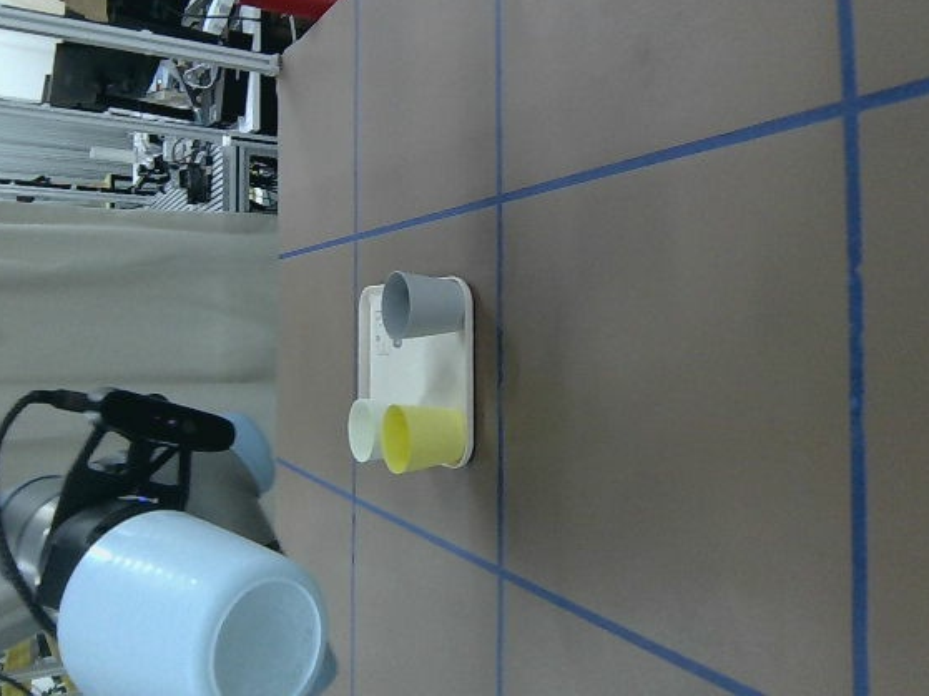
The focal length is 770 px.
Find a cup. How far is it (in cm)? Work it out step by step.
Position in the image: (426, 437)
Endpoints: (383, 439), (466, 439)
Span in the image = 466 - 383 = 83 px
Physical span: about 9.5 cm
Depth = focal length * physical span / span in the image = 770 * 9.5 / 83 = 88.1 cm
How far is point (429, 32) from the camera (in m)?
0.978
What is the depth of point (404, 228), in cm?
102.9
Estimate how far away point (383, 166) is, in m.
1.093
